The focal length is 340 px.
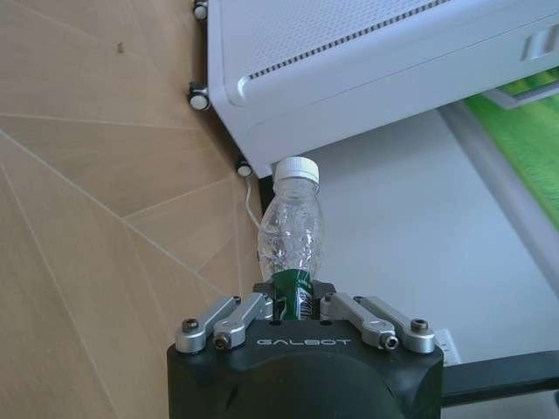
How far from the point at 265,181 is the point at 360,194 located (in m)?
0.34

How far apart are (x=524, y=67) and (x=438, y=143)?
30.6 centimetres

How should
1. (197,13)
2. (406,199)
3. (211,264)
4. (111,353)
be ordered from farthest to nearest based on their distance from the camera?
(197,13) > (406,199) > (211,264) > (111,353)

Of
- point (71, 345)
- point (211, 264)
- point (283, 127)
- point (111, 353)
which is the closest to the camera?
point (71, 345)

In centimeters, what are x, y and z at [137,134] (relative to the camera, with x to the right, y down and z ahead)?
(-23.6, -13.3, 58.0)

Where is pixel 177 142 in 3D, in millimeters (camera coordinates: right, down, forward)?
(-207, -148, 720)

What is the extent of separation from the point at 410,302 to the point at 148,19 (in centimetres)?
93.0

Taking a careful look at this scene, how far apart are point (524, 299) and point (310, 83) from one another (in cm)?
72.0

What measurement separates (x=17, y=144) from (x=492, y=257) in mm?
994

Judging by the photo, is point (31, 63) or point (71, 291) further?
point (31, 63)

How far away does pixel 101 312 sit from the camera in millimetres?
389

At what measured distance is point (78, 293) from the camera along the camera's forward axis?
1.200 ft

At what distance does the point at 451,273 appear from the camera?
88.6 centimetres

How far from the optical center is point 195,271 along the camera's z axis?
63.1cm

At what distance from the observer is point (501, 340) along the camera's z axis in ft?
2.54

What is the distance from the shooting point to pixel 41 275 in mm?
330

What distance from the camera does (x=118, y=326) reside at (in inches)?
16.00

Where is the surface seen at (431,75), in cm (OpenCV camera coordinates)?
(38.2, -33.9, 83.7)

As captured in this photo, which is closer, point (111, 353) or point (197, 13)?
point (111, 353)

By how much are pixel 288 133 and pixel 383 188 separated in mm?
373

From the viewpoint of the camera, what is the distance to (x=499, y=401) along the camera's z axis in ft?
2.35

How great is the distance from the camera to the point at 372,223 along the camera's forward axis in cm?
104.3

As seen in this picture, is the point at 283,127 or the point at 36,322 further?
the point at 283,127
